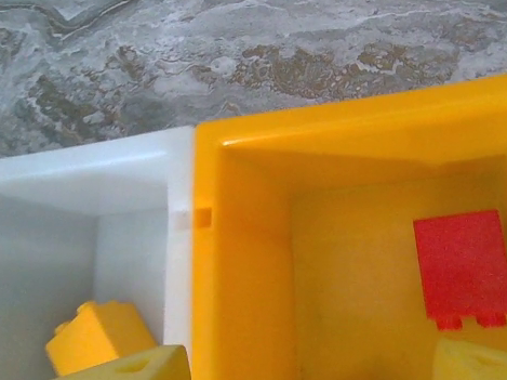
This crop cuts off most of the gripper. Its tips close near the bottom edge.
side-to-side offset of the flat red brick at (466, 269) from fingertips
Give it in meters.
right 0.059 m
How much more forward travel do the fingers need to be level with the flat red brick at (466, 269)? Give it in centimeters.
6.2 cm
